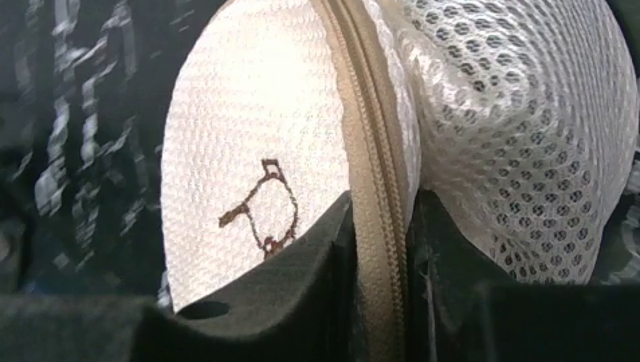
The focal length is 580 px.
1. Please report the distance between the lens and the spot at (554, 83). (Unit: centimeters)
12.2
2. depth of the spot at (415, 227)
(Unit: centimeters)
11.2
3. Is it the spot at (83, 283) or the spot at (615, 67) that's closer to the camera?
spot at (615, 67)
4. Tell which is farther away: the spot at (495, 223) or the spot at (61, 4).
spot at (61, 4)
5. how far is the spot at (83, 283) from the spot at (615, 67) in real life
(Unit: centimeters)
39.4
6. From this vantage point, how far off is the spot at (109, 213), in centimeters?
39.9
